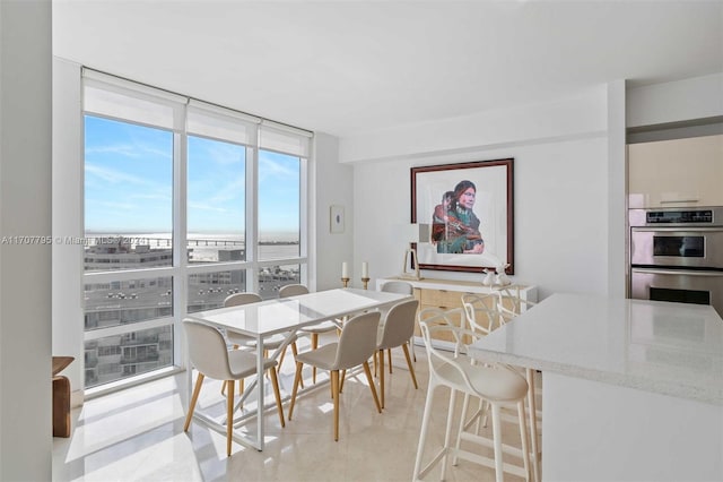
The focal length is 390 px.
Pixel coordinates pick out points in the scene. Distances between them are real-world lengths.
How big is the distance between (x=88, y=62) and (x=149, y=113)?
2.05 feet

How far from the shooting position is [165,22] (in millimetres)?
2432

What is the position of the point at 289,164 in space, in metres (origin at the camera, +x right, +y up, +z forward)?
(-0.93, 0.99, 5.14)

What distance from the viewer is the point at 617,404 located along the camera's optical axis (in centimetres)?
129

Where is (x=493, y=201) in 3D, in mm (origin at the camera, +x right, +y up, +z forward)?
(1535, 454, 4602)

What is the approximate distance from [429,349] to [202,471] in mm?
1516

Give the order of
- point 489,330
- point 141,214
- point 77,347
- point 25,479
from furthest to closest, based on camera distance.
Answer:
point 141,214
point 77,347
point 489,330
point 25,479

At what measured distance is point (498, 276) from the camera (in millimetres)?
4109

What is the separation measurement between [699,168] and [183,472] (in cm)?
414

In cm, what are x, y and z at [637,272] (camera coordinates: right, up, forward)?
(230, -26, 329)

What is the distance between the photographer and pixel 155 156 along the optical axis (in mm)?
3801

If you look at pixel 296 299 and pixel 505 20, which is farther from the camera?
pixel 296 299

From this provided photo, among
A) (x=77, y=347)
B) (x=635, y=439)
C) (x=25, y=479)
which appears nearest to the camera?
(x=25, y=479)

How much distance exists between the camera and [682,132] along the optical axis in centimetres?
359

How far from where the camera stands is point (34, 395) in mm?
779

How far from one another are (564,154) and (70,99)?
14.9 ft

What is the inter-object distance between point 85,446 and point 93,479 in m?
0.43

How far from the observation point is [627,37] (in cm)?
264

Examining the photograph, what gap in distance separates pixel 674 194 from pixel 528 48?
1667 mm

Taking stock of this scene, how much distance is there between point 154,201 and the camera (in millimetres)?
3787

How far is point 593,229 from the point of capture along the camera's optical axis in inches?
158

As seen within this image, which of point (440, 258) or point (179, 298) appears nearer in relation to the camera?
point (179, 298)

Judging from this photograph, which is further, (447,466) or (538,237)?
(538,237)
